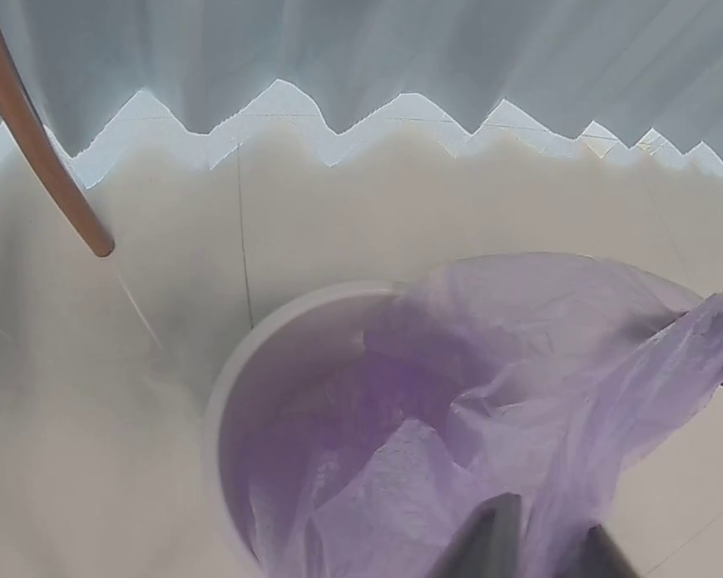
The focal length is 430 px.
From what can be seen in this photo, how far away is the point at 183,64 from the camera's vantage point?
18.13 inches

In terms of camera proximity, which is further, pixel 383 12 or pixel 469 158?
pixel 469 158

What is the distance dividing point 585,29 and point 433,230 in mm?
379

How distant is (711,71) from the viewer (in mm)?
524

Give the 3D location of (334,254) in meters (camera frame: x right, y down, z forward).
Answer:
(-0.036, -0.045, 0.575)

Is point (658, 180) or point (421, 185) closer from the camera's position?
point (421, 185)

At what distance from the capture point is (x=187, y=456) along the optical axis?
45.7 centimetres

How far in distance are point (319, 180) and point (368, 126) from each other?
0.13 meters

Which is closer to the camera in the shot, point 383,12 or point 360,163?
point 383,12

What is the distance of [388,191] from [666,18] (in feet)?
1.57

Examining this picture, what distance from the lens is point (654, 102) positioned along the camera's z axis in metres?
0.62

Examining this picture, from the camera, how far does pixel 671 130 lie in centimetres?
69.8

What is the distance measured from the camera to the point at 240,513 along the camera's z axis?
25.4 cm

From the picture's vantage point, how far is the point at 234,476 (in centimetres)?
27.2

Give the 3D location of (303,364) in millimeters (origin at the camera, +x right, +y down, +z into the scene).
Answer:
(-48, 60, 357)

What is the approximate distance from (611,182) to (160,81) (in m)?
0.77

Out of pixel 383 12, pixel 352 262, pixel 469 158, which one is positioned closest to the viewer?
pixel 383 12

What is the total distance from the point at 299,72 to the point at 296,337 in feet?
1.36

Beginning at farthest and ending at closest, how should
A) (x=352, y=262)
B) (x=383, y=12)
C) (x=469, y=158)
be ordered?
(x=469, y=158)
(x=352, y=262)
(x=383, y=12)

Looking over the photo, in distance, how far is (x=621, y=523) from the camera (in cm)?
48.3

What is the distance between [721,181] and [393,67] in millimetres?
918

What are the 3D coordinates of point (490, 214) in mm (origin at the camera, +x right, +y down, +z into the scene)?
(194, -116, 641)

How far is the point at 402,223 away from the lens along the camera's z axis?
609 millimetres
